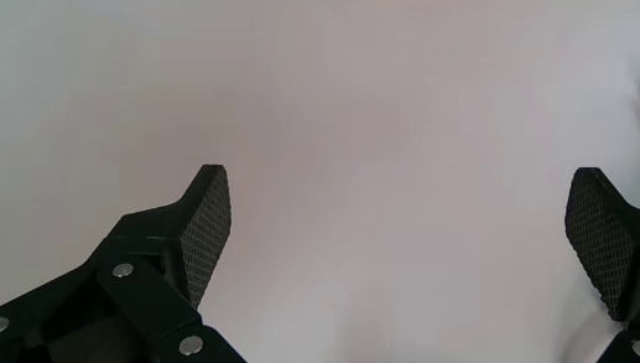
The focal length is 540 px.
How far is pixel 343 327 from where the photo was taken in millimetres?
297

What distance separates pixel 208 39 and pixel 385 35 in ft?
0.415

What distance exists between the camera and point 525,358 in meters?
0.283

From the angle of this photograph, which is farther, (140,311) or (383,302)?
(383,302)

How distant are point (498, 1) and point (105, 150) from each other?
295 millimetres

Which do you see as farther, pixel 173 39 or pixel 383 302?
pixel 173 39

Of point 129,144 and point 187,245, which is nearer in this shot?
point 187,245

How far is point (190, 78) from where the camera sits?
0.376 meters

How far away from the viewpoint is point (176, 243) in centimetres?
11.3

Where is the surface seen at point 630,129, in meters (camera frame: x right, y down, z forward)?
(0.207, -0.034, 0.340)

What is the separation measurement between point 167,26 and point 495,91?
238 mm

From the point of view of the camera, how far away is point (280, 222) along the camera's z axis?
326mm

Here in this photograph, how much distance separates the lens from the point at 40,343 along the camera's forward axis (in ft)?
0.302

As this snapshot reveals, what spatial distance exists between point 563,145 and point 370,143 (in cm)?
12.6

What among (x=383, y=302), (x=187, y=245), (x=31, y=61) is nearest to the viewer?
(x=187, y=245)

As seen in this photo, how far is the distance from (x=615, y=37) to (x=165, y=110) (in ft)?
1.059

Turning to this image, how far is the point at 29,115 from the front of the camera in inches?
14.62

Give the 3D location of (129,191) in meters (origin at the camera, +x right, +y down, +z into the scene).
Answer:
(-0.116, 0.006, 0.344)

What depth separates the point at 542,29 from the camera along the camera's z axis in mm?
377

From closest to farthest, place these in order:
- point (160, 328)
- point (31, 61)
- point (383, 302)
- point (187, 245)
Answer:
1. point (160, 328)
2. point (187, 245)
3. point (383, 302)
4. point (31, 61)

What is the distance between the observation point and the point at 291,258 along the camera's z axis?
315mm

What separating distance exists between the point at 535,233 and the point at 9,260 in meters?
0.308

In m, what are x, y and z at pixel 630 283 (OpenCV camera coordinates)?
(0.067, 0.022, 0.111)
